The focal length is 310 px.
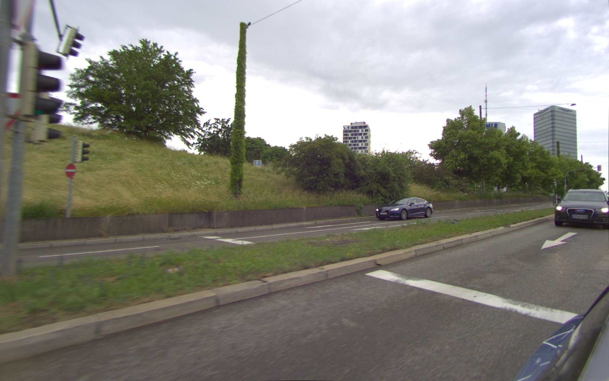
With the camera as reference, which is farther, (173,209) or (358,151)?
(358,151)

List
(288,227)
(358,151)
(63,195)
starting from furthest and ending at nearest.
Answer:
(358,151)
(288,227)
(63,195)

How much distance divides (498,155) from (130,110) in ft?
122

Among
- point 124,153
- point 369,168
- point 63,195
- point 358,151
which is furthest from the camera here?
point 358,151

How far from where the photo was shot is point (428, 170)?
34.7 meters

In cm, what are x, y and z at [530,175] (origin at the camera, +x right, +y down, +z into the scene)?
(3389, -158, 4639)

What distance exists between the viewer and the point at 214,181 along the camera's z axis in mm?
20444

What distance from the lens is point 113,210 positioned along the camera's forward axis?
1333 centimetres

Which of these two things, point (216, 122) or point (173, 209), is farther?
point (216, 122)

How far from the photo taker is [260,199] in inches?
688

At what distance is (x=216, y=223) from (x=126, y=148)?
12361mm

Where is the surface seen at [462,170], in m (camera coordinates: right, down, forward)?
(19.09, -1.92, 37.05)

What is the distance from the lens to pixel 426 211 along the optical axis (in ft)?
67.1

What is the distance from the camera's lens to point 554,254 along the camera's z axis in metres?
7.41

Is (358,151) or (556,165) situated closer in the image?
(358,151)

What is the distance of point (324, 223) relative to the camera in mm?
18595

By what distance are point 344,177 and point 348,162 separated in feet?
4.72

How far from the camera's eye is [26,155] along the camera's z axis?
18053mm

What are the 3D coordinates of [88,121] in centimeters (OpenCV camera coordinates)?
(-2213, -653, 3283)

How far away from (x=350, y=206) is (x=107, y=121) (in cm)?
2787

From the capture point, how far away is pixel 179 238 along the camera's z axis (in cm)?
1344

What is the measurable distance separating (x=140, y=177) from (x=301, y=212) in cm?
956

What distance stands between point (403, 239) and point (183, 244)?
271 inches
